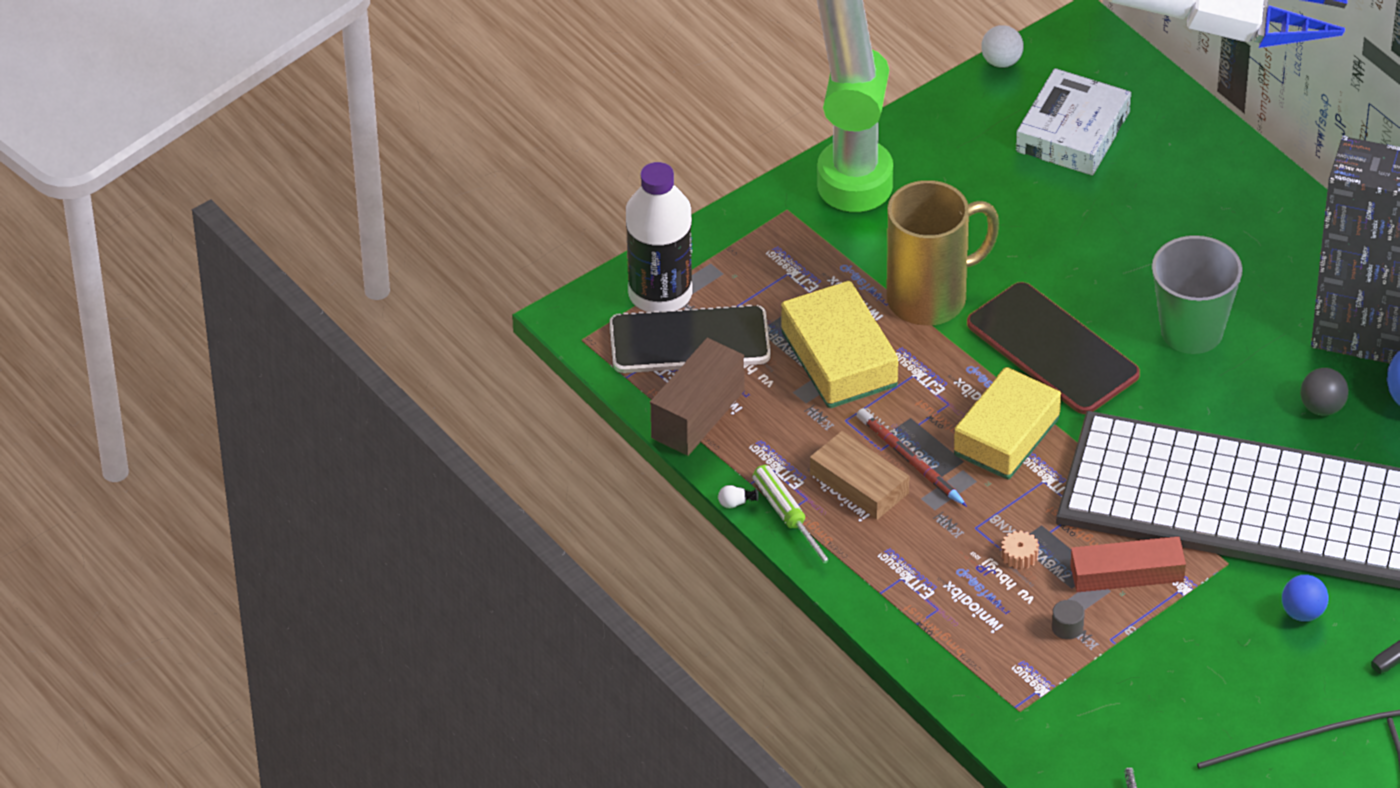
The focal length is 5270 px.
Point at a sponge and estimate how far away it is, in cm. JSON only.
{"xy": [839, 344], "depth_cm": 475.6}
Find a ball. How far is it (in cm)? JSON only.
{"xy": [1304, 598], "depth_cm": 455.4}
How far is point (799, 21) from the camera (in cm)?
613.3
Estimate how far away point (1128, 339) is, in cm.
481.1
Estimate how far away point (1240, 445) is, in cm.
470.1
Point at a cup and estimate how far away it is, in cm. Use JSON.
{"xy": [1195, 291], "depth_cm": 481.9}
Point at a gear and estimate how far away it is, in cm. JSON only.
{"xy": [1019, 550], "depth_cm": 462.0}
